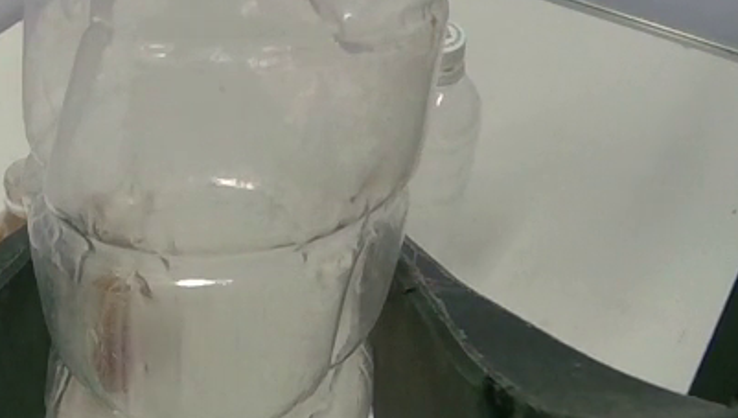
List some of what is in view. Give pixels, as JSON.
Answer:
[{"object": "clear bottle", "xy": [221, 203]}]

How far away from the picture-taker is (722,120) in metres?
0.743

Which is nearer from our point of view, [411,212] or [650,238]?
[411,212]

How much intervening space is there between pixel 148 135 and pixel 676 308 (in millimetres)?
575

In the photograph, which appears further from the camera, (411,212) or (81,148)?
(411,212)

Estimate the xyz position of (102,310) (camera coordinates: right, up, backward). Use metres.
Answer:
(-0.031, -0.012, -0.091)

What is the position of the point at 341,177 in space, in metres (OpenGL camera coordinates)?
(-0.003, 0.004, -0.091)

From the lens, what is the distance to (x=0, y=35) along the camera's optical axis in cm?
78.0

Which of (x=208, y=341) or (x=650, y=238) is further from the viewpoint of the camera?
(x=650, y=238)

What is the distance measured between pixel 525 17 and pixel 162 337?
0.795m

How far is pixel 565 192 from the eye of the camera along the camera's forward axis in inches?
26.44

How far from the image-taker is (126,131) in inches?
3.29

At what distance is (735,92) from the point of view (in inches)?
30.33

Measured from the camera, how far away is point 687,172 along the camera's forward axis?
27.36 inches

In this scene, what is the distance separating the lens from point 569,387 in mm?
77

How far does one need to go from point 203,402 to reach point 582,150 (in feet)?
2.121

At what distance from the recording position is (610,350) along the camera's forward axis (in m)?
0.576

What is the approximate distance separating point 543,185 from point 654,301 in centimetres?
12.4
